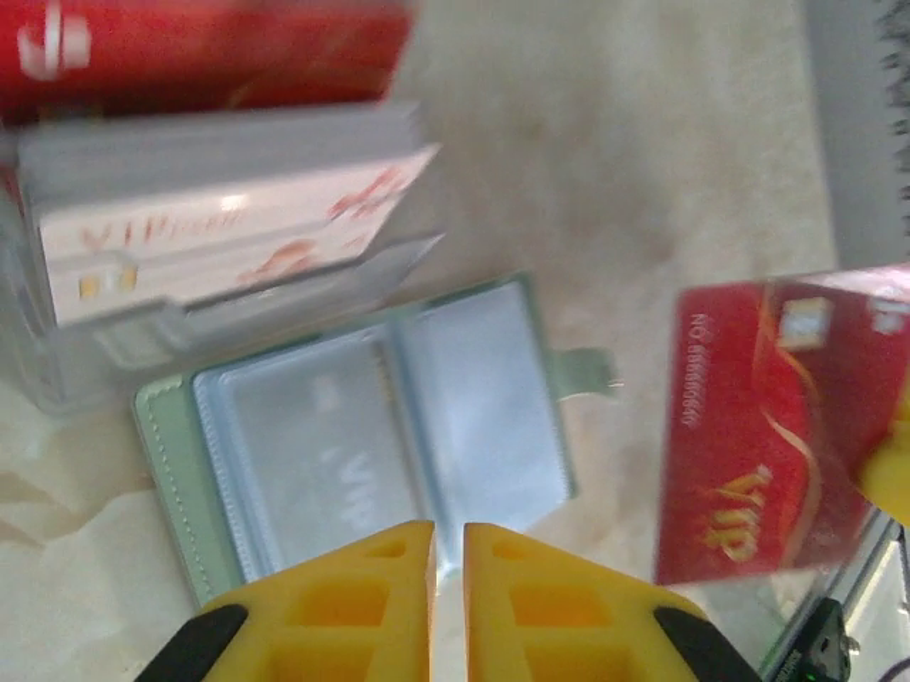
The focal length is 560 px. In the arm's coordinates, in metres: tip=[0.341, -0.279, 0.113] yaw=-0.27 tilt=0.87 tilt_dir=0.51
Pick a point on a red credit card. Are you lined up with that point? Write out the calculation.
Red credit card: pixel (791, 365)
Going straight down, the gripper lands at: (257, 491)
Error right in the picture ≈ 0.070 m
Error up in the picture ≈ 0.034 m
Picture right, in the arm's axes = (cos(yaw), sin(yaw)) = (cos(-0.27), sin(-0.27)) = (0.964, -0.267)
Picture up, in the arm's axes = (-sin(yaw), cos(yaw)) = (0.267, 0.964)
Move = error right * picture right + error up * picture up = 0.070 * (0.964, -0.267) + 0.034 * (0.267, 0.964) = (0.077, 0.014) m
Target = tip + move = (0.341, -0.279) + (0.077, 0.014) = (0.418, -0.265) m
Length of the move = sqrt(0.077^2 + 0.014^2) = 0.078 m
Lined up (within 0.02 m)? 0.078 >= 0.02, so no
